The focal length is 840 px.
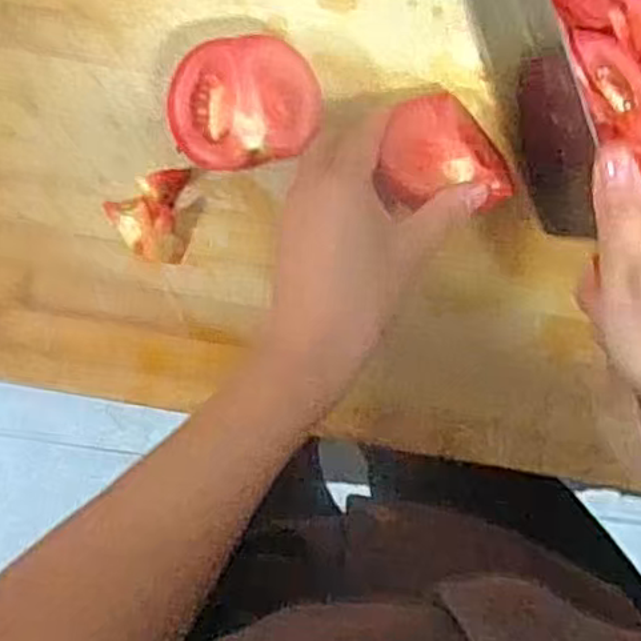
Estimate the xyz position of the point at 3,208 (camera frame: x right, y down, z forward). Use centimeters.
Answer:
(-16.1, -5.7, 41.4)

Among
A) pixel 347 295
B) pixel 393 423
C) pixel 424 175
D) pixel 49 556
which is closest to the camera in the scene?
pixel 49 556

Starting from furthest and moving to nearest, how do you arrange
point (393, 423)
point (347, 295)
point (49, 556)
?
point (393, 423)
point (347, 295)
point (49, 556)

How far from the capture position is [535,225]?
17.16 inches

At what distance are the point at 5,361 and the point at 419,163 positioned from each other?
233mm

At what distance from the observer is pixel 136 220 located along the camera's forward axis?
419 millimetres

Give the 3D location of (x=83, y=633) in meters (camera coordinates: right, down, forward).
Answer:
(-0.075, 0.097, 0.273)

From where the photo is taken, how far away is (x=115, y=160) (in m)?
0.419

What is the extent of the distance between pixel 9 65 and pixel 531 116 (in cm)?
26.7

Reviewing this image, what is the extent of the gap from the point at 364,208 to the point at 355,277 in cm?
3.1

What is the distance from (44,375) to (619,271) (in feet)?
0.925

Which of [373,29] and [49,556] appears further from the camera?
[373,29]

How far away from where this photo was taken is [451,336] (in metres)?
0.450

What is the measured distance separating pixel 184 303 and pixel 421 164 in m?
0.142

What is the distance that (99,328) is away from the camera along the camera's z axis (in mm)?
434

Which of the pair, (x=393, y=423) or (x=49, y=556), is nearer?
(x=49, y=556)

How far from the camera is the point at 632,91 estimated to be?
39.7 cm

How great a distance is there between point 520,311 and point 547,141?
8.9 cm

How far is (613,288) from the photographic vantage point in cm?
33.7

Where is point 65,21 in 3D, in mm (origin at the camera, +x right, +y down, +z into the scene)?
(-129, -151, 404)

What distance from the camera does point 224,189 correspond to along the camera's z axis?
1.388 feet

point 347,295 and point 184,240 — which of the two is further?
point 184,240

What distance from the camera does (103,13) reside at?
406 millimetres
